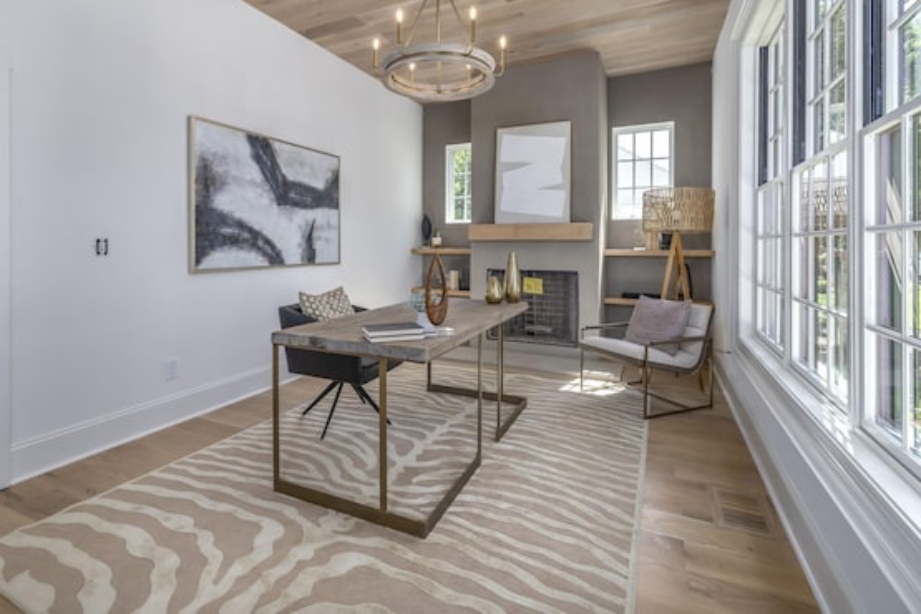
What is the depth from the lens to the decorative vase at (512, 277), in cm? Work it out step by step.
Edges: (512, 251), (512, 303)
True span across the view ≈ 34.2 cm
Apparent span = 303 - 251 = 52 px
Focal length ≈ 470 px
Depth = focal length · true span / apparent span = 470 · 34.2 / 52 = 309.1 cm
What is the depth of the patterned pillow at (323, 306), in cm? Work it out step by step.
Edges: (299, 308), (350, 301)
True span across the view ≈ 34.8 cm
Apparent span = √((350 - 299)² + (308 - 301)²) = 51 px
Depth = focal length · true span / apparent span = 470 · 34.8 / 51 = 320.7 cm
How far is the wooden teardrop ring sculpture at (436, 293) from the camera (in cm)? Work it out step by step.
Edges: (435, 253), (437, 326)
True span across the view ≈ 35.3 cm
Apparent span = √((437 - 435)² + (326 - 253)²) = 73 px
Depth = focal length · true span / apparent span = 470 · 35.3 / 73 = 227.3 cm
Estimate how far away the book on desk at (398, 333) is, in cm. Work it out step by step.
Edges: (362, 334), (425, 330)
True span across the view ≈ 26.5 cm
Apparent span = √((425 - 362)² + (334 - 330)²) = 63 px
Depth = focal length · true span / apparent span = 470 · 26.5 / 63 = 197.7 cm
